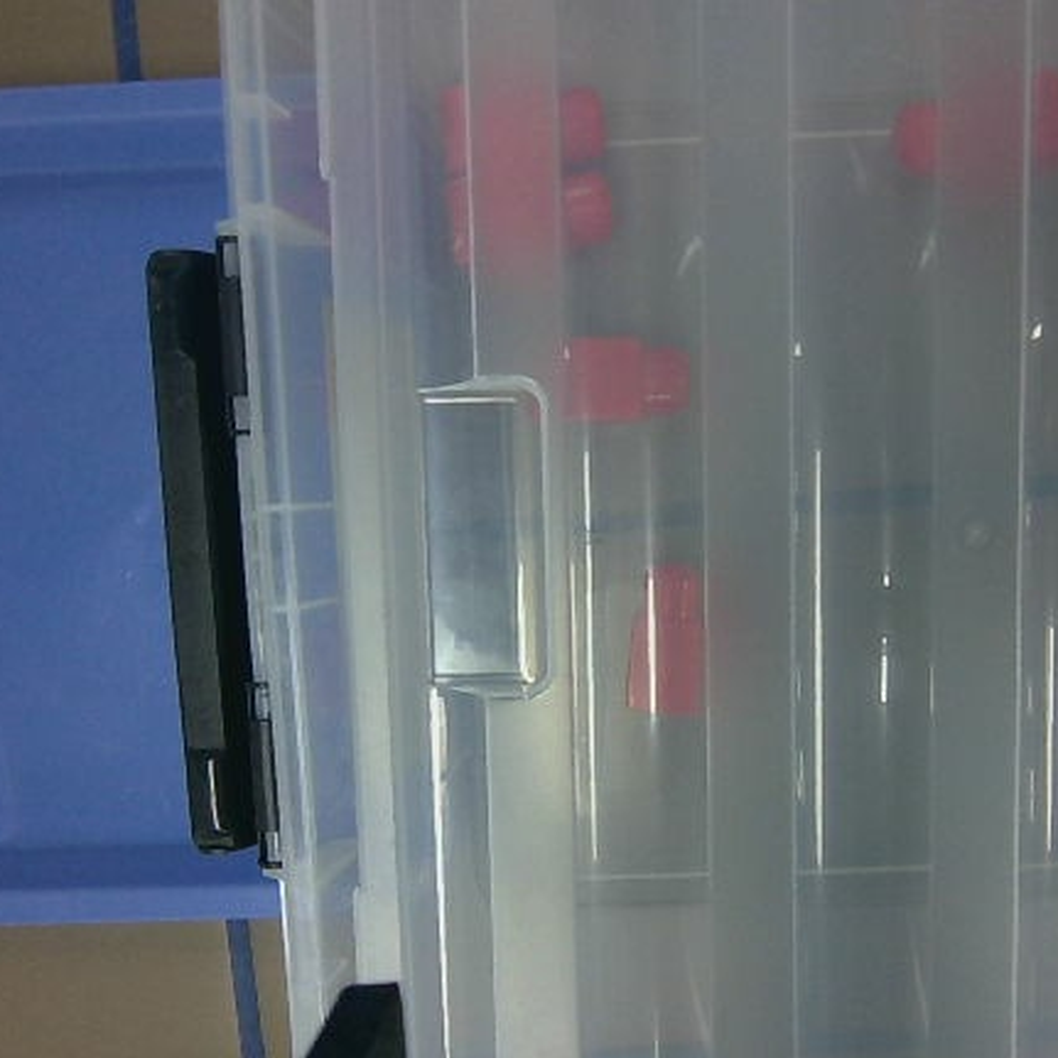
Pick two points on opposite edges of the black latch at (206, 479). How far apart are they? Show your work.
Real size ~ 17.1 cm
Opposite edges: (191, 253), (233, 848)
Size in the image = sqrt((233 - 191)**2 + (848 - 253)**2) = 596 px
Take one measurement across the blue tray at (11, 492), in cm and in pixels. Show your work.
Real size ~ 33.3 cm
Opposite edges: (38, 93), (71, 919)
Size in the image = sqrt((71 - 38)**2 + (919 - 93)**2) = 827 px
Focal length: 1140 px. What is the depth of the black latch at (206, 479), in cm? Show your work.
Distance from the camera = focal length * real size / size in the image = 1140 * 17.1 / 596 = 32.7 cm
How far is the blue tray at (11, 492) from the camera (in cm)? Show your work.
Distance from the camera = focal length * real size / size in the image = 1140 * 33.3 / 827 = 45.9 cm
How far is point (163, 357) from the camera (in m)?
0.323
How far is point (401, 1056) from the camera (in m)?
0.145
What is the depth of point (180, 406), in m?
0.322
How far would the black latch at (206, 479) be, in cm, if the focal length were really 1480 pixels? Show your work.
Distance from the camera = focal length * real size / size in the image = 1480 * 17.1 / 596 = 42.5 cm
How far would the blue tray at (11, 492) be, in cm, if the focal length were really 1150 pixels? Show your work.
Distance from the camera = focal length * real size / size in the image = 1150 * 33.3 / 827 = 46.3 cm
